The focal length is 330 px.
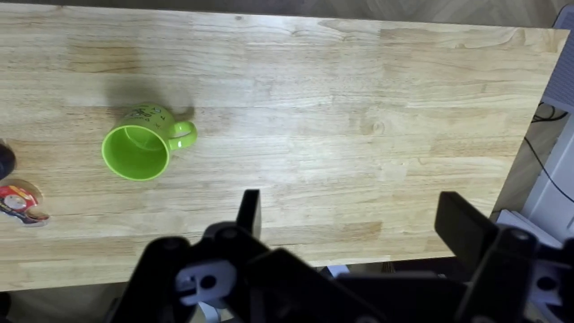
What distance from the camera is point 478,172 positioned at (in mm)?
681

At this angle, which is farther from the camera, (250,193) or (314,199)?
(314,199)

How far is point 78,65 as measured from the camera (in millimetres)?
473

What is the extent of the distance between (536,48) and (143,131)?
0.68 m

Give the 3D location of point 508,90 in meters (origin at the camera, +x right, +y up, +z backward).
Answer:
(0.400, 0.132, -0.598)

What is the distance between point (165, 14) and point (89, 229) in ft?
1.35

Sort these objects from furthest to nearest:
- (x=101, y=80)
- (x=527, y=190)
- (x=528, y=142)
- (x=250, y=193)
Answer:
(x=527, y=190), (x=528, y=142), (x=101, y=80), (x=250, y=193)

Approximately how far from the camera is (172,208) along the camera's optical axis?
61.3cm

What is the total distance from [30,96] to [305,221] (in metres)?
0.51

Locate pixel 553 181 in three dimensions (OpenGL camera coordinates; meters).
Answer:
(1.364, -0.094, -1.695)

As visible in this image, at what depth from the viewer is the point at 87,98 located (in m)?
0.50

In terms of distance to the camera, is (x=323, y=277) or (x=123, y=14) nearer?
(x=323, y=277)

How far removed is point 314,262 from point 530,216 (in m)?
1.68

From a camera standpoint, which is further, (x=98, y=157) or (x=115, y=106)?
(x=98, y=157)

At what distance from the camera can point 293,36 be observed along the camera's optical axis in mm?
496

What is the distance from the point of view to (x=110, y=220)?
606mm

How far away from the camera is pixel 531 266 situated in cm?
9.1

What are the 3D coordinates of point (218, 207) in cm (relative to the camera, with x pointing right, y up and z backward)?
(-13.3, -8.4, -62.6)

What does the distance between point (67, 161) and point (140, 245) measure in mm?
208

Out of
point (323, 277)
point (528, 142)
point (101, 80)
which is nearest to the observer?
point (323, 277)

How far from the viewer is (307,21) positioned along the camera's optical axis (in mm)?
489

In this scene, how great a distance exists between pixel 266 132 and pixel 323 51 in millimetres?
162

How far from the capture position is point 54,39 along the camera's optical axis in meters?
0.45
